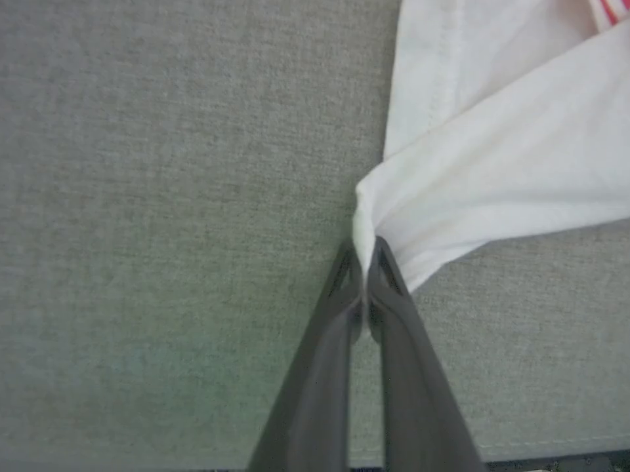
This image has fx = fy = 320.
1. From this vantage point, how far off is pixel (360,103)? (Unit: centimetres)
I'd estimate 9.7 centimetres.
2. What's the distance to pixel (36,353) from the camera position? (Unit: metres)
0.098 metres from the camera.
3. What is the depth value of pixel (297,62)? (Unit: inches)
The camera is 3.8 inches from pixel (297,62).
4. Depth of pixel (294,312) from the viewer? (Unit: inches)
Estimated at 3.9 inches.
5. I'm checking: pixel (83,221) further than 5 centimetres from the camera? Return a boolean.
True
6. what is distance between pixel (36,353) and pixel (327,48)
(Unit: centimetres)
Around 12.4 centimetres.
